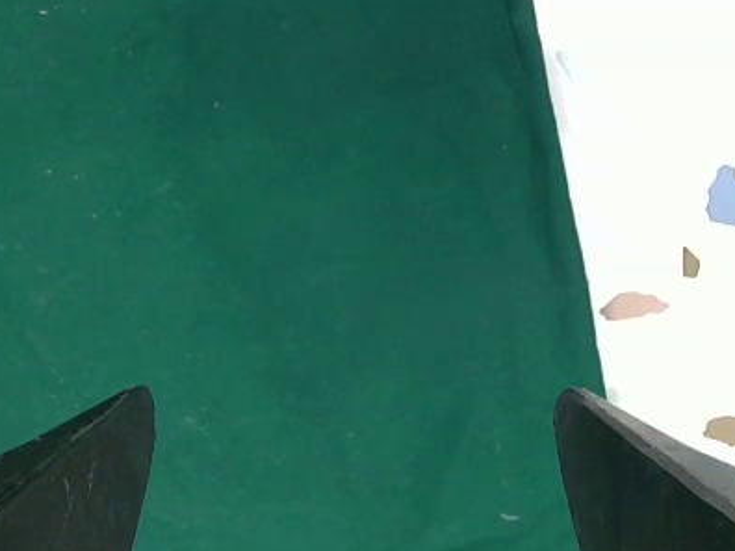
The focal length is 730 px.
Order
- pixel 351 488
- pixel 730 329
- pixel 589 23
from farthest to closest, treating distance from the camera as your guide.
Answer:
pixel 351 488 > pixel 730 329 > pixel 589 23

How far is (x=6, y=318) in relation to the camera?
24.1 cm

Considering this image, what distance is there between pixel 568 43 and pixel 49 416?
21.6 cm

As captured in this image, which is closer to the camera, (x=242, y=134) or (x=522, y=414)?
(x=242, y=134)

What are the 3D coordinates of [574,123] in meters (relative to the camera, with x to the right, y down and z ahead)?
(0.057, -0.041, 0.203)

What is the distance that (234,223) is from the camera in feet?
0.721

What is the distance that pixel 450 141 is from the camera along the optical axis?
204mm

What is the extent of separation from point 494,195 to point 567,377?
2.98 inches

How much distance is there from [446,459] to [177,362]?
0.349ft

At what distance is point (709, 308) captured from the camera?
23.6 cm

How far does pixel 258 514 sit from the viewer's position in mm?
294

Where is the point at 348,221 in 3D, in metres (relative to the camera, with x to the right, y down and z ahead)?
(-0.006, -0.016, 0.219)

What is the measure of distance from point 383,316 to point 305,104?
74 mm

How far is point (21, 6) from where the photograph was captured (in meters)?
0.187

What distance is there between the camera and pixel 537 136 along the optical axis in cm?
20.2

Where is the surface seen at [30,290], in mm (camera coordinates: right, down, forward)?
(-109, 5, 234)

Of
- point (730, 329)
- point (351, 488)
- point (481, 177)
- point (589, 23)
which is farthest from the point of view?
point (351, 488)

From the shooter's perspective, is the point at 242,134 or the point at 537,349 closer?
the point at 242,134

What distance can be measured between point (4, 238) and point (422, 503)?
18.1 centimetres

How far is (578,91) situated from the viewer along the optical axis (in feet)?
0.648

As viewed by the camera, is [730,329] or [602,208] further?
[730,329]

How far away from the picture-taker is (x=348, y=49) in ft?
0.626

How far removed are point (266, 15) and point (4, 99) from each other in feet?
0.252
